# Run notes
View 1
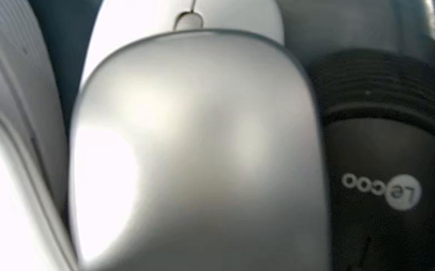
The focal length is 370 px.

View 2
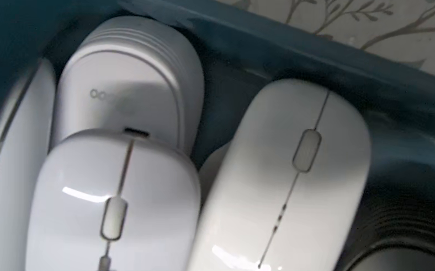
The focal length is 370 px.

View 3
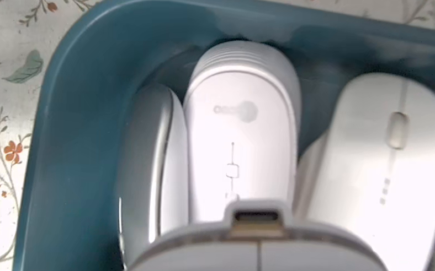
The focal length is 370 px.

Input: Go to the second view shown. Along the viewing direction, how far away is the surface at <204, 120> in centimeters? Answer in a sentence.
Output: Along the camera's viewing axis, the surface at <204, 120> is 17.7 cm out.
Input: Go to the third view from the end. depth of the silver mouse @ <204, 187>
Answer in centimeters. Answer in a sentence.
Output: The distance between the lens and the silver mouse @ <204, 187> is 8.3 cm.
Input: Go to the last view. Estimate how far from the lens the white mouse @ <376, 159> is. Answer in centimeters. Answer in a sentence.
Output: Judging by eye, the white mouse @ <376, 159> is 16.0 cm from the camera.
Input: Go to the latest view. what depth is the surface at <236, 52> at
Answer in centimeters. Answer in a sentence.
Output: From the lens, the surface at <236, 52> is about 17.1 cm away.
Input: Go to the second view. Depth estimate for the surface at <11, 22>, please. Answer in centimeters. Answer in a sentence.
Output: Relative to the camera, the surface at <11, 22> sits at a depth of 15.9 cm.
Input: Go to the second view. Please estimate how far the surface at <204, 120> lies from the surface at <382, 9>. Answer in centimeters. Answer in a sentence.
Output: Measured in 3D, the distance from the surface at <204, 120> to the surface at <382, 9> is 9.4 cm.
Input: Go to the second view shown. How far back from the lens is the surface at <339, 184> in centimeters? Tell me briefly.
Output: The surface at <339, 184> is at a depth of 13.0 cm.
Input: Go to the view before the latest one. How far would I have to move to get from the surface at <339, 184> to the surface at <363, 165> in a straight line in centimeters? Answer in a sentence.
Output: The segment joining the surface at <339, 184> and the surface at <363, 165> has a length of 1.1 cm.
